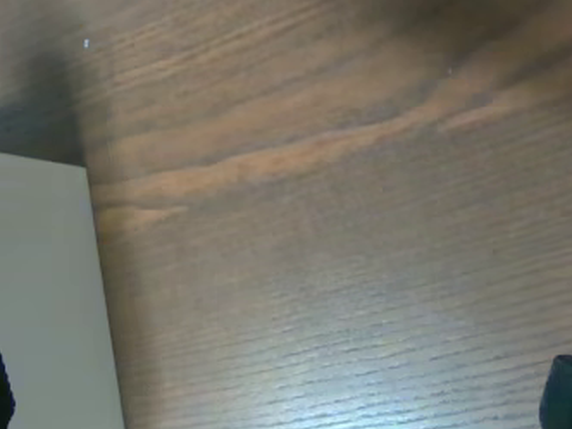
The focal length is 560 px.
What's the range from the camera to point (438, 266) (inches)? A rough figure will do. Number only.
11

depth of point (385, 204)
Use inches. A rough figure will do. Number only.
11

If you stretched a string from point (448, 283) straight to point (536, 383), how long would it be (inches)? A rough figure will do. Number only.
2

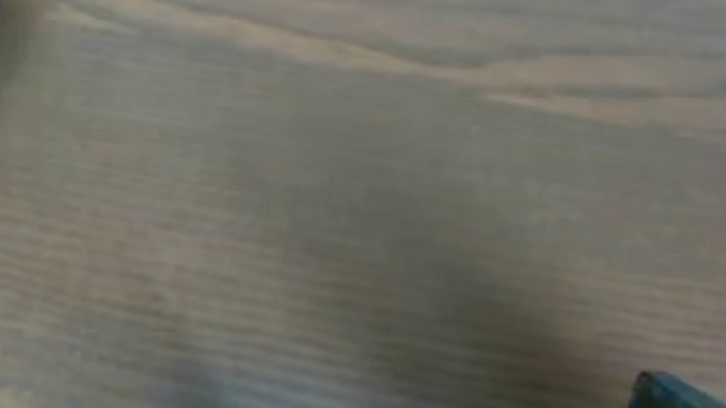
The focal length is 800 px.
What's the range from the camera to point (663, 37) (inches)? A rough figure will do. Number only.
14

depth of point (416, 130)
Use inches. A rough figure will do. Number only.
12

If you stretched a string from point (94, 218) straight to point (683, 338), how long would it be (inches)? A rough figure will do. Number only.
8

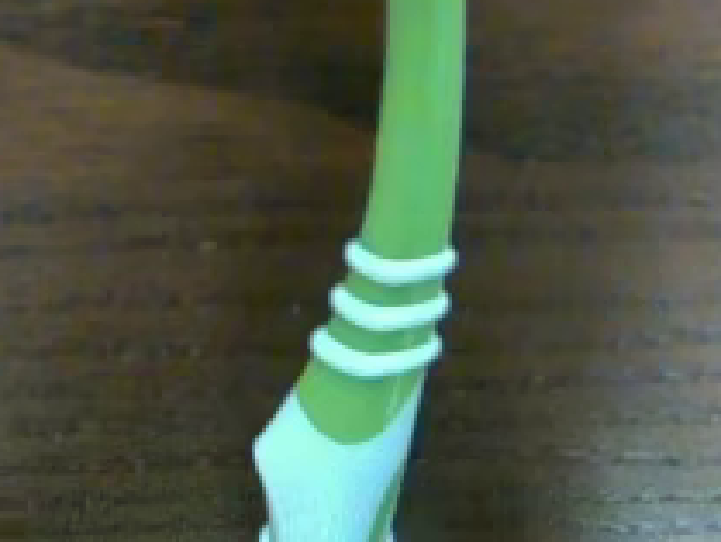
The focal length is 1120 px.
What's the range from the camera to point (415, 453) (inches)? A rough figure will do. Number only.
4

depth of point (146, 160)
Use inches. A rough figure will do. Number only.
3

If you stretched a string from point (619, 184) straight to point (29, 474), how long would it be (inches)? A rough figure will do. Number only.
2

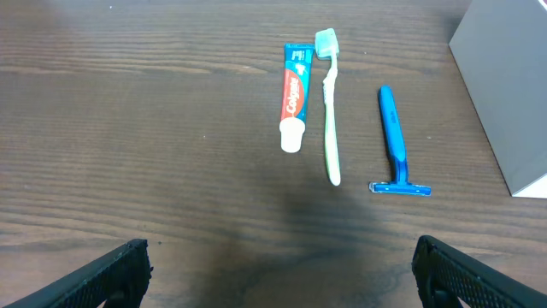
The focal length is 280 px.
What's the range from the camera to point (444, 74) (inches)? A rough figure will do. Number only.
11

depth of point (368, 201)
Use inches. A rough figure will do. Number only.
8

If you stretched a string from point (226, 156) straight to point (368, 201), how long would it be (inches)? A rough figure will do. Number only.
5

